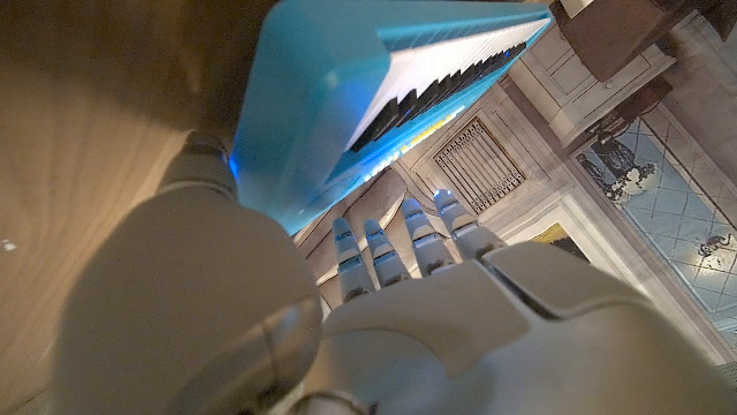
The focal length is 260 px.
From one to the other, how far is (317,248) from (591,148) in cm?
82.2

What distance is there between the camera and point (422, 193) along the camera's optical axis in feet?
2.399

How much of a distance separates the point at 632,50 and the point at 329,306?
1.048m

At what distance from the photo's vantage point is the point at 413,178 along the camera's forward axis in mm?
729

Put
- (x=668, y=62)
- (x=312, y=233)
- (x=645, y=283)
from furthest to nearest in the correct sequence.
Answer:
(x=312, y=233) → (x=645, y=283) → (x=668, y=62)

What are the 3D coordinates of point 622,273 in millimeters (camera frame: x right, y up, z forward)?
(617, -127, 614)

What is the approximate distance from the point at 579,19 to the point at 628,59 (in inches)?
4.72

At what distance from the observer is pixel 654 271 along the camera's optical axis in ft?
1.985

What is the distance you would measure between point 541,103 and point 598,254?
0.361 m

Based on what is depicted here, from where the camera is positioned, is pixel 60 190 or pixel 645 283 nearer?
pixel 60 190

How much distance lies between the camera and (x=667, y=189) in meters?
0.557

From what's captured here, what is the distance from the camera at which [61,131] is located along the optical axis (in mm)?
89

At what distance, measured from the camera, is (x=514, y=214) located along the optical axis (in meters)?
0.657

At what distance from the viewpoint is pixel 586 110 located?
1.828ft

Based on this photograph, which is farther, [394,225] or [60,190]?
[394,225]

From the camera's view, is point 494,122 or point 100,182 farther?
point 494,122

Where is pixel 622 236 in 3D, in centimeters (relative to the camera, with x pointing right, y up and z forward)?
(60.2, -4.5, 59.9)

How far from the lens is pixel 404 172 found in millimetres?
734

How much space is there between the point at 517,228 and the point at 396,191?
1.074 feet

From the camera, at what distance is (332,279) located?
0.982 m

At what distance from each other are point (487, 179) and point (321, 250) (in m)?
0.594

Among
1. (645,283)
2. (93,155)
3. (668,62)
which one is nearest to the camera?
(93,155)

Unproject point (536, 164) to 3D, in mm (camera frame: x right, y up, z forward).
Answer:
(408, 113, 612)
